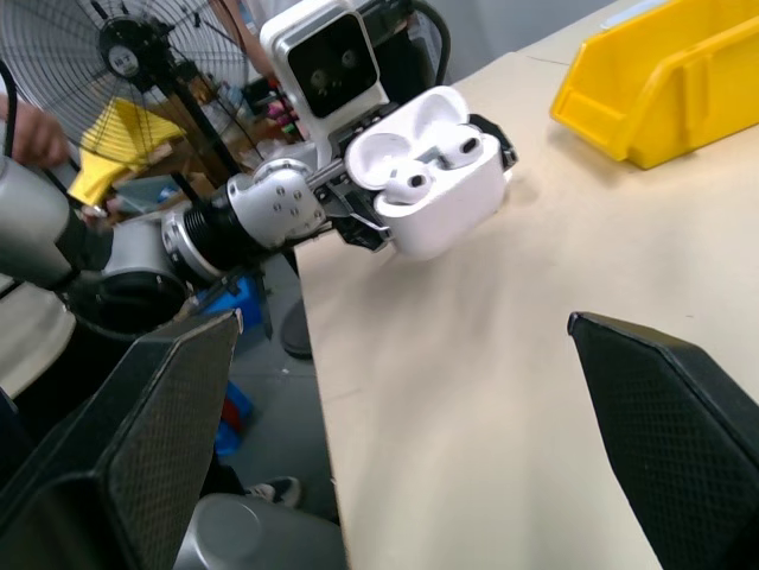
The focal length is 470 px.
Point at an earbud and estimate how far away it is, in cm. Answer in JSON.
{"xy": [409, 183], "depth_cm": 17.6}
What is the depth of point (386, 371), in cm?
30.3
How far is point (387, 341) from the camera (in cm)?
32.5
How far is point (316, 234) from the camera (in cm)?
34.9
